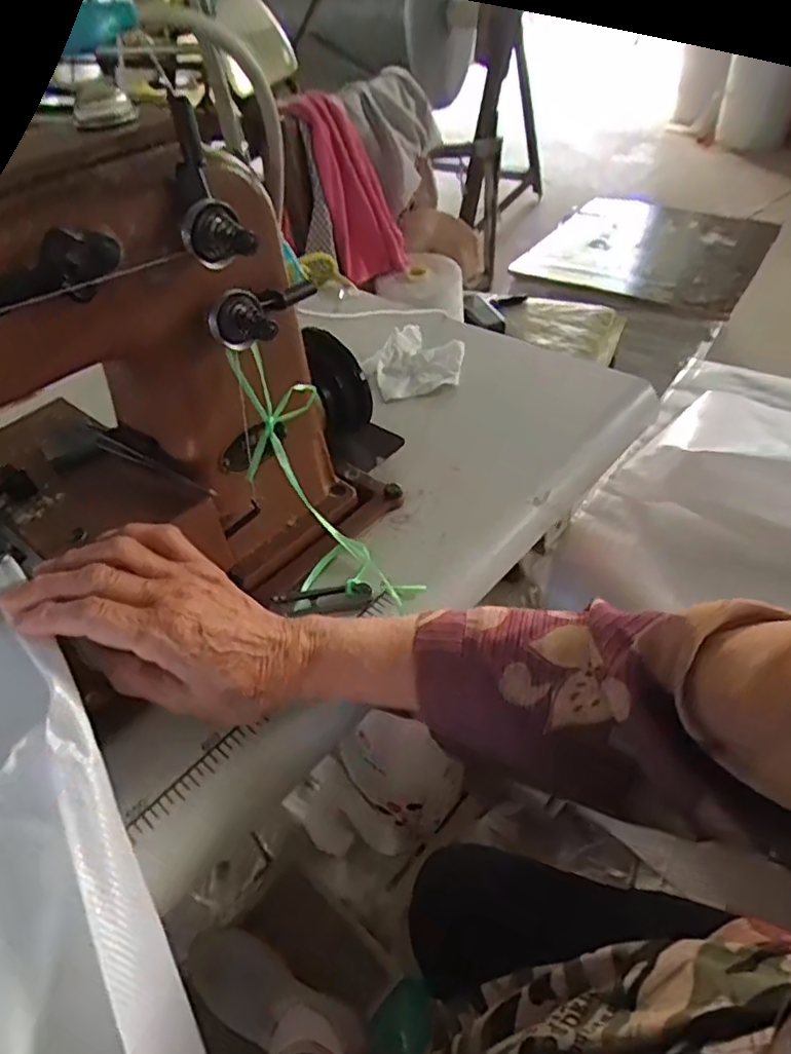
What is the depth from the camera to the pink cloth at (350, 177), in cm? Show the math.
Edges: (291, 95), (369, 283)
Real span parallel to the image plane: about 35.8 cm
Span in the image = sqrt((369 - 291)^2 + (283 - 95)^2) = 204 px
Focal length: about 650 px
Distance = focal length * real span / span in the image = 650 * 35.8 / 204 = 114.1 cm
